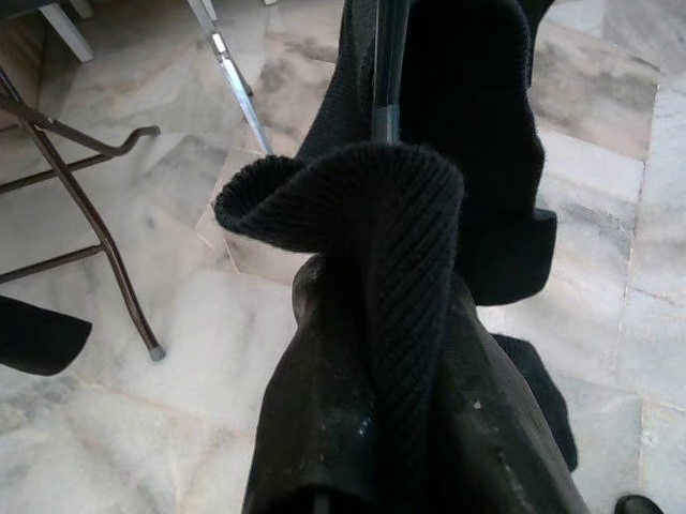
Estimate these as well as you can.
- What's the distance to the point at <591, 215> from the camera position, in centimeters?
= 88.3
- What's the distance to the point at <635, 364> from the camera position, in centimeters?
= 74.3
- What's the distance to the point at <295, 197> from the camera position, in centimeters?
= 6.3
